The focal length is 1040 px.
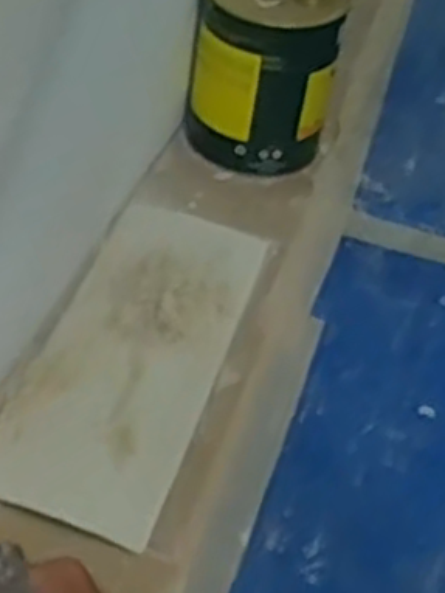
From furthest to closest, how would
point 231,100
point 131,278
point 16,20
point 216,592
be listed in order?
point 231,100, point 131,278, point 216,592, point 16,20

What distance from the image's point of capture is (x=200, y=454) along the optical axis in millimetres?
917

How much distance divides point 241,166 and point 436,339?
31.1 cm

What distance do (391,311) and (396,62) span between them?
1.735ft

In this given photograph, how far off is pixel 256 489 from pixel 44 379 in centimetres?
21.1

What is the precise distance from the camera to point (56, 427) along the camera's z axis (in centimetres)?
90.9

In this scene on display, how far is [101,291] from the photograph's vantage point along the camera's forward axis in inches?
40.52

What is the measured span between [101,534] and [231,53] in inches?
21.36

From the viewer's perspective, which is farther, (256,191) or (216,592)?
(256,191)

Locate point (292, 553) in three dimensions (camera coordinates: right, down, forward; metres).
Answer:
(0.055, 0.200, 0.861)

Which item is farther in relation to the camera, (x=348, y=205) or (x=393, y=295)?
(x=348, y=205)

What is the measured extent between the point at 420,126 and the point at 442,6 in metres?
0.330

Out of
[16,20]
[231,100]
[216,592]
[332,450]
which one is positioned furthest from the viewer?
[231,100]

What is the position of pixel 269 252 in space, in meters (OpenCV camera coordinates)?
(0.049, -0.048, 1.105)

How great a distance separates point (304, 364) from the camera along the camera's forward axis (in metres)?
1.025

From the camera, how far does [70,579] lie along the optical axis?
542 mm

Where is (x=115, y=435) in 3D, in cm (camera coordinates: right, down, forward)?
(-9.2, 11.7, 91.5)

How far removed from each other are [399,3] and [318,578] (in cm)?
101.7

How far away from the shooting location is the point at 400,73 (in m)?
1.455

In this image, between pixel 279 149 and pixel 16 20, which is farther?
pixel 279 149

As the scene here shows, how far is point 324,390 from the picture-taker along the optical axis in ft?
3.287

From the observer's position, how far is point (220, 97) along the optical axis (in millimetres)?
1174

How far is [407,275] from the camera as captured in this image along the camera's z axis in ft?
3.740
